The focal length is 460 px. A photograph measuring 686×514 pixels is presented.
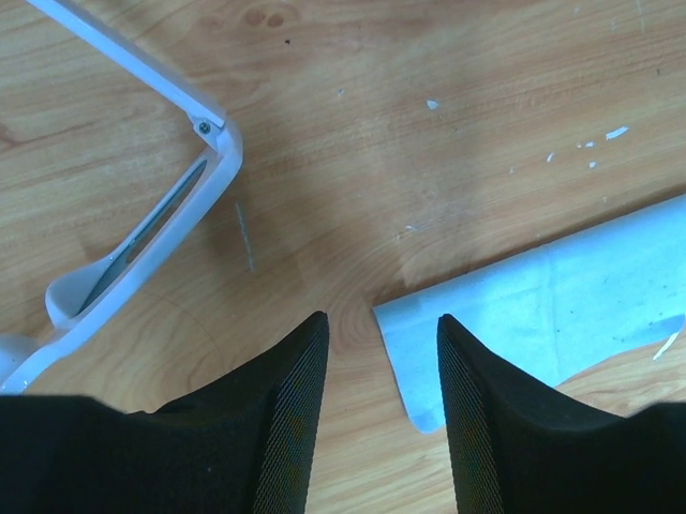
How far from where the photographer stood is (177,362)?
160 mm

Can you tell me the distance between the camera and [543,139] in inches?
5.96

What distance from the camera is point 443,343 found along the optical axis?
0.410ft

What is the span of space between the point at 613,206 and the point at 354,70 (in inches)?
4.35

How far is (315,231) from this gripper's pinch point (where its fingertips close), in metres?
0.035

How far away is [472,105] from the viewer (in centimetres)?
14.3

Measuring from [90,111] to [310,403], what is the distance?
0.094 meters

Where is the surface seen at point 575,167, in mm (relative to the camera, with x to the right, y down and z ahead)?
(82, -32, 157)

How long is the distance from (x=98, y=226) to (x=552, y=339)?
170mm

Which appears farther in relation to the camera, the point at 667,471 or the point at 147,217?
the point at 147,217

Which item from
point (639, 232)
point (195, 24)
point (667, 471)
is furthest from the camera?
point (639, 232)

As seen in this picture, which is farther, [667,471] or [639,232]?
[639,232]

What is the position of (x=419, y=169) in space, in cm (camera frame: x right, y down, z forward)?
(2.5, -2.8, 14.8)

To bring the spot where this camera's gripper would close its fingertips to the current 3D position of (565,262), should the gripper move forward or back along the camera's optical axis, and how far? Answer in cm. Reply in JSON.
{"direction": "forward", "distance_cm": 2.1}

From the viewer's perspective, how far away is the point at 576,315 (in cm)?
18.3

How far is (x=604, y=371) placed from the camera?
0.662 feet

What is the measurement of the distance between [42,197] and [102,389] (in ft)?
0.217

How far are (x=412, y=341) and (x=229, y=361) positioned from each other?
0.066m

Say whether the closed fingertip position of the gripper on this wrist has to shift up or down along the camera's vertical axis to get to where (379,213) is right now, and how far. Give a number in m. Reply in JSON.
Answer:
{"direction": "up", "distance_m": 0.034}

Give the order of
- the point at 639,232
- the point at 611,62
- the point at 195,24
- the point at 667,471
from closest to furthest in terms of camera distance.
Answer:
the point at 667,471
the point at 195,24
the point at 611,62
the point at 639,232

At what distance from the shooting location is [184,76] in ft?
0.415

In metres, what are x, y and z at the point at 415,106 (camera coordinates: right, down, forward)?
(0.022, -0.046, 0.140)

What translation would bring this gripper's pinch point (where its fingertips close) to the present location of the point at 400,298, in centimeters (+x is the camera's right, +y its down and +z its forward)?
(0.9, -0.5, 1.7)

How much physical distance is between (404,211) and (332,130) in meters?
0.036

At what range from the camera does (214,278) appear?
0.151 metres

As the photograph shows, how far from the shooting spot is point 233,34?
0.408 ft

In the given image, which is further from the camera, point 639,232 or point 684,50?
point 639,232
